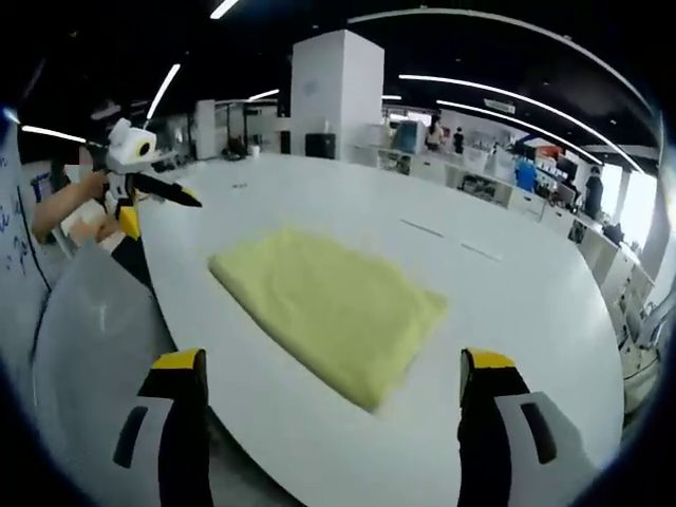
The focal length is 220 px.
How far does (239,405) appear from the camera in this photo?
0.589ft

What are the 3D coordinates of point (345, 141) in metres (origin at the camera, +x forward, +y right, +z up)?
(2.801, 0.176, 1.566)

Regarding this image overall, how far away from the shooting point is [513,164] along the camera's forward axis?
161.5 cm

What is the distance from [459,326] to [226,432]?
32.6cm

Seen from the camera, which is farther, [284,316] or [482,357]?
[284,316]

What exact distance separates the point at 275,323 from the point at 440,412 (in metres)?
0.230

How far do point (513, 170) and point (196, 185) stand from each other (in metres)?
2.710

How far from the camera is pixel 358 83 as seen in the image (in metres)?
2.465

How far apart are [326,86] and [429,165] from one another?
1.781 metres

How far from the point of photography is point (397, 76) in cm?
417.1

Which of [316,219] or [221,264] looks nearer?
[221,264]

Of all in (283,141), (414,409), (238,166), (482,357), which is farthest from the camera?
(283,141)

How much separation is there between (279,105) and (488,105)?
524.9cm

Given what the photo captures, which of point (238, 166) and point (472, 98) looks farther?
point (472, 98)

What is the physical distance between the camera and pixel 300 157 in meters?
1.469

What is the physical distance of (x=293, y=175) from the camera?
985 millimetres

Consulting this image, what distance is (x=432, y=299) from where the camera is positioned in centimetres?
32.1

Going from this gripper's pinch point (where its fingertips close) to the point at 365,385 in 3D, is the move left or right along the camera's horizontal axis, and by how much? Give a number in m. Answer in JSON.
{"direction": "right", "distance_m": 0.023}

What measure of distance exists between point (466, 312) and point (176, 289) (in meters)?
0.483

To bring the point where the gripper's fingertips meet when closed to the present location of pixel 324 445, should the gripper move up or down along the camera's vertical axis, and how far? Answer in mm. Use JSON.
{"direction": "down", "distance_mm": 122}

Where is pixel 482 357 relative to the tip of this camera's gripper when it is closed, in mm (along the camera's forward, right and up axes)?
(-48, 58, 7)

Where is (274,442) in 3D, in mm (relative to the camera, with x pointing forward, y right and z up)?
(150, -55, -176)

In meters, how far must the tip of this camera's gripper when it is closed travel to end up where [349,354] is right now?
0.131

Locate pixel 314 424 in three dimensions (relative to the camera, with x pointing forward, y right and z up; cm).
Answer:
(17.1, -1.8, -16.4)

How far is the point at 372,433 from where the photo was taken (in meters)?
0.162

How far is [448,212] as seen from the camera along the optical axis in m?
0.674

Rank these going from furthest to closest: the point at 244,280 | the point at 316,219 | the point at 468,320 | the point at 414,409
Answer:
the point at 316,219
the point at 244,280
the point at 468,320
the point at 414,409
